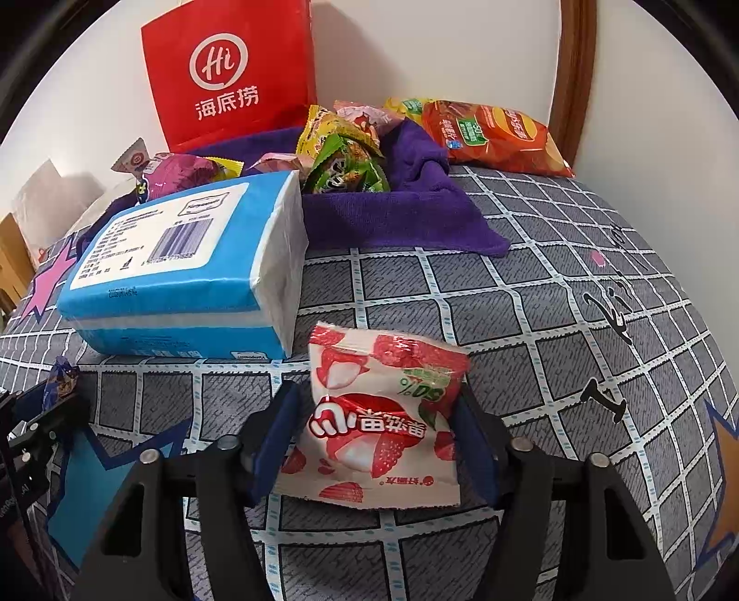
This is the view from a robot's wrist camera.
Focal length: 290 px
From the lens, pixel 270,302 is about 10.3 cm away.
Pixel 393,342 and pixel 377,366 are 1.1 cm apart.
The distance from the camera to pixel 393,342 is 10.1 cm.
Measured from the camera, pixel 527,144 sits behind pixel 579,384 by 14.5 cm.
